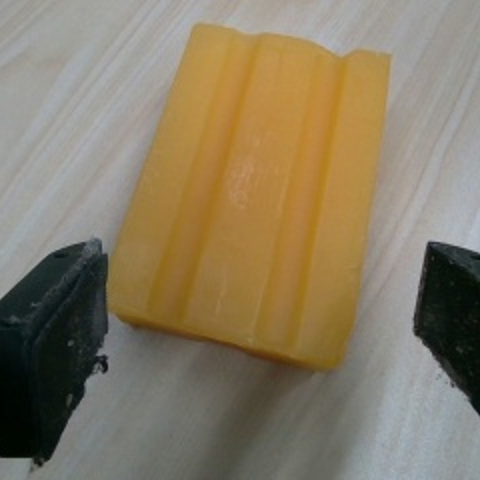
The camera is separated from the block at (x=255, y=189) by 5 inches.
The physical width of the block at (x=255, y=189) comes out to 3 inches.
